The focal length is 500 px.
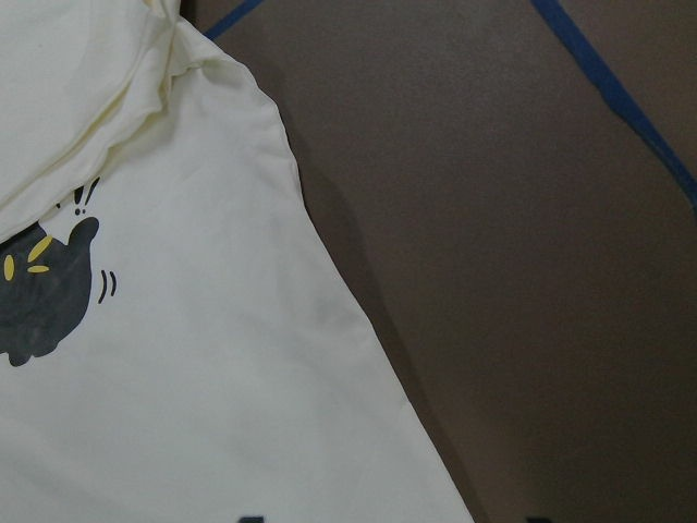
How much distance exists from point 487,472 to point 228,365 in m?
0.145

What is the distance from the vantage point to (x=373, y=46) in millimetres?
287

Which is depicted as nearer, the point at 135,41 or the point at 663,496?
the point at 663,496

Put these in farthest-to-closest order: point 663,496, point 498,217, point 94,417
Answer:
point 94,417, point 498,217, point 663,496

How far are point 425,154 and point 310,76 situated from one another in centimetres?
9.1

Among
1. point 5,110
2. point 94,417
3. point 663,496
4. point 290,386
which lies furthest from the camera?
point 5,110

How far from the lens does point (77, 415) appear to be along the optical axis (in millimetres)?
316

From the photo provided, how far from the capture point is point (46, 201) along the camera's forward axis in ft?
1.196

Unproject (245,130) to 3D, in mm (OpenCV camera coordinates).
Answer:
(-64, -79, 309)

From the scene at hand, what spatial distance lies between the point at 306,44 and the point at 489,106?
0.122 meters

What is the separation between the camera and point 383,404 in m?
0.240

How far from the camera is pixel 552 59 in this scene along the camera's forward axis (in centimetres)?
24.6

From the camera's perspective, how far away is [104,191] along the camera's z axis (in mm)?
346

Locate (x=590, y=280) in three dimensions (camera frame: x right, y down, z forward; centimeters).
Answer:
(10.6, 0.9, 22.1)

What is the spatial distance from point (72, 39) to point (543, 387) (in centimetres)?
42.1

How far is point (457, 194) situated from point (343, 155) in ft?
0.229

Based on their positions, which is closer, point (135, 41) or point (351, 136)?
point (351, 136)

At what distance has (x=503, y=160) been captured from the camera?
24.6 cm

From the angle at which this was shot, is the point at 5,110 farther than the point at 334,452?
Yes

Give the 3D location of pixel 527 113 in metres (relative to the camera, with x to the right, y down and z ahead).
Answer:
(0.087, -0.071, 0.246)

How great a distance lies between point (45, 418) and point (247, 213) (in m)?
0.193

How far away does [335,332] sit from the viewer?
0.256 m

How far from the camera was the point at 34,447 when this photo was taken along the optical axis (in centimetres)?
32.4
